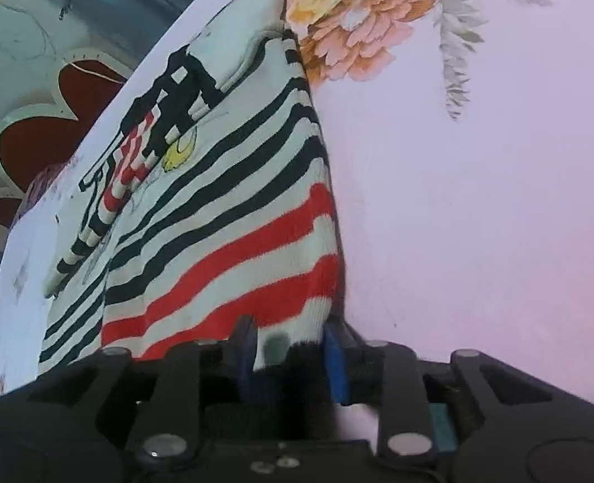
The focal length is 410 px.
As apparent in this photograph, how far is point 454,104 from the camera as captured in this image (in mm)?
147

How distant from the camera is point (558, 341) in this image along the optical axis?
90 mm

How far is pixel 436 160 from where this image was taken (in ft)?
0.472

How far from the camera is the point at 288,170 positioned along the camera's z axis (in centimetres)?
20.3

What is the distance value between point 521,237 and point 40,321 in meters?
0.577

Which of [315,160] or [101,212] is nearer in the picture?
[315,160]

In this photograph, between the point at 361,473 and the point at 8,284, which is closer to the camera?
the point at 361,473

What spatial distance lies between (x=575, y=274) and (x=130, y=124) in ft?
1.763

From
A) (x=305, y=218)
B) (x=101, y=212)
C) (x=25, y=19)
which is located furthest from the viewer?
(x=25, y=19)

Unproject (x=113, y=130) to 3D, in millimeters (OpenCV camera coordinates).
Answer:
(-292, -176, 596)

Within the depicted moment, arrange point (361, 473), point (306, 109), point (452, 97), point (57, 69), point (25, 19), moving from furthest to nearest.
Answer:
point (57, 69) → point (25, 19) → point (306, 109) → point (452, 97) → point (361, 473)

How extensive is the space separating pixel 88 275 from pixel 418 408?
15.88 inches

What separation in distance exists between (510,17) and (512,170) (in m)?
0.078

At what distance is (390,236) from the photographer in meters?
0.145

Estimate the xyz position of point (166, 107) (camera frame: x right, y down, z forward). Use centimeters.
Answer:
(-13.9, -14.1, 40.8)

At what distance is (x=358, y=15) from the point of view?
22.6cm

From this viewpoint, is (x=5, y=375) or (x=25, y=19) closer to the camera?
(x=5, y=375)

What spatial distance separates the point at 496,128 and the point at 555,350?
7.9 centimetres

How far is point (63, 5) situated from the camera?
1.365m

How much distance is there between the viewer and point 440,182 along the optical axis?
138 millimetres

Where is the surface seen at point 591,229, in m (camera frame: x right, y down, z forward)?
(0.082, -0.003, 0.094)

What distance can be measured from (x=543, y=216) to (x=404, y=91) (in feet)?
0.297

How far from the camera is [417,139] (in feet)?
0.505
